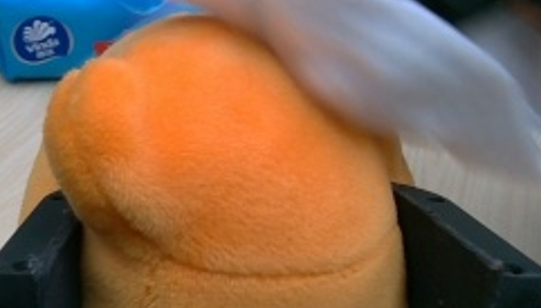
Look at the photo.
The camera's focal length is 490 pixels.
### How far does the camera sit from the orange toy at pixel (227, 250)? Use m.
0.071m

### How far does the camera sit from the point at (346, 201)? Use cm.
7.9cm

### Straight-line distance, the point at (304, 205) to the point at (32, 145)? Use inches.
9.0in

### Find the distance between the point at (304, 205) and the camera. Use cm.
7.5cm

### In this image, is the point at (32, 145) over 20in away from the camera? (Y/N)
N

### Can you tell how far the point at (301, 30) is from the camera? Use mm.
93mm

